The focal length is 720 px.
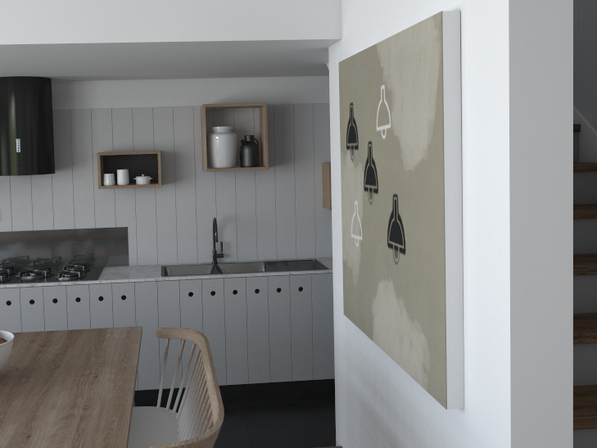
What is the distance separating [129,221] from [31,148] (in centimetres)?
94

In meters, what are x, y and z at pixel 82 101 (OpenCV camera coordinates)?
(-1.61, -0.91, 5.23)

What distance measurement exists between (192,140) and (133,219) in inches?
29.2

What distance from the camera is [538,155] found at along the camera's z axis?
1962 millimetres

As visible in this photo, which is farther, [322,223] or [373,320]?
[322,223]

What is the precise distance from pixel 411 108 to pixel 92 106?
11.1ft

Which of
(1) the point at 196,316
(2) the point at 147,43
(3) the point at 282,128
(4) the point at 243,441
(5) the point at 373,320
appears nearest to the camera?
(5) the point at 373,320

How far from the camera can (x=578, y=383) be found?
8.83 ft

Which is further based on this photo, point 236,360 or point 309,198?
point 309,198

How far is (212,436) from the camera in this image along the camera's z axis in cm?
210

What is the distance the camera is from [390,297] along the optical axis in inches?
111

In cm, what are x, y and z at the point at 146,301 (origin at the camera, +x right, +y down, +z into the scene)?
(-104, 53, 490)

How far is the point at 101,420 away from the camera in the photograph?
7.70ft

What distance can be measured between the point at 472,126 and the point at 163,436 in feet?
5.75

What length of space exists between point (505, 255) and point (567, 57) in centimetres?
54

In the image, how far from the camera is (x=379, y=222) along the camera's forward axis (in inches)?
115

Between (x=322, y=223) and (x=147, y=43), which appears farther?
(x=322, y=223)

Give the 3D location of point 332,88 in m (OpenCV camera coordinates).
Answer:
(0.18, -0.72, 3.85)

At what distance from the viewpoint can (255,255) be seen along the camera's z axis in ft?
18.3

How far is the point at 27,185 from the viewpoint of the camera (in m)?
5.21

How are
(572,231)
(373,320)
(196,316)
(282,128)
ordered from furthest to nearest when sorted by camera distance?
(282,128) > (196,316) > (373,320) > (572,231)

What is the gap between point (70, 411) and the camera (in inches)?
95.5

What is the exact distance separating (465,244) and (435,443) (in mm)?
776
